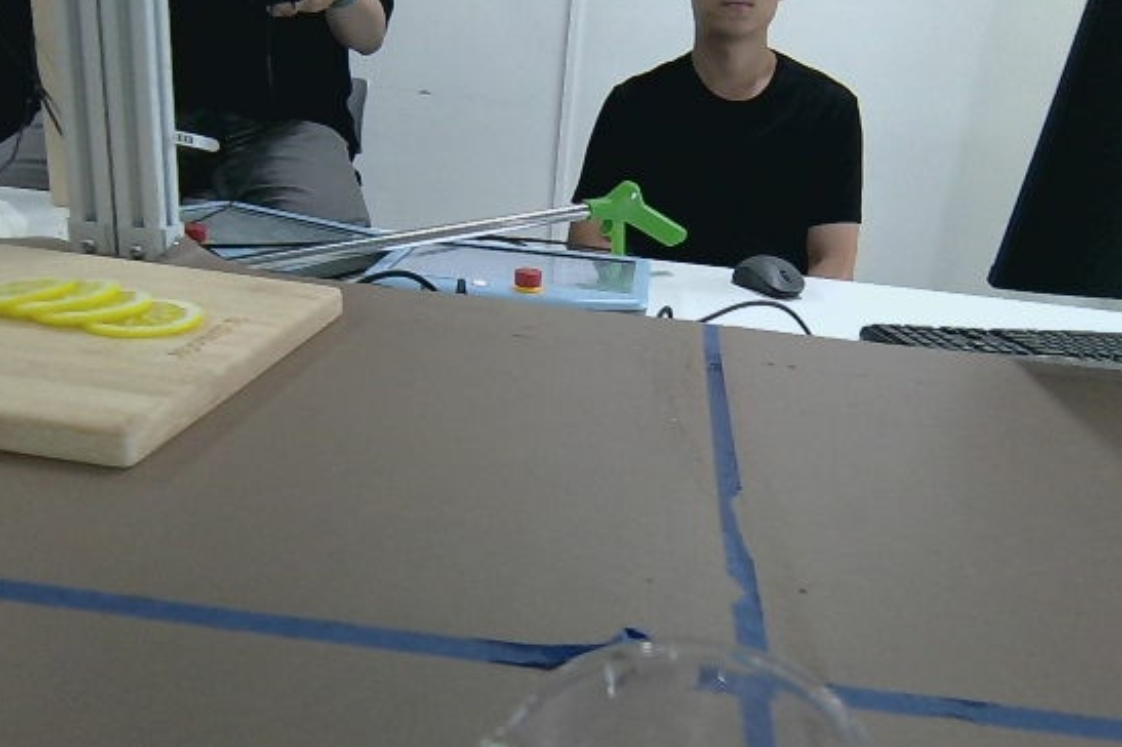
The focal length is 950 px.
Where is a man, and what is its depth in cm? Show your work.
Position in the image: (733, 136)
Edges: (626, 80), (857, 105)
Apparent size = √((857 - 626)² + (105 - 80)²) = 232 px
Physical size ≈ 39.3 cm
Depth = focal length × physical size / apparent size = 950 × 39.3 / 232 = 160.9 cm
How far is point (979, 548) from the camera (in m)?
0.386
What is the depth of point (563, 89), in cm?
242.7
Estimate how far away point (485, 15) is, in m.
2.375
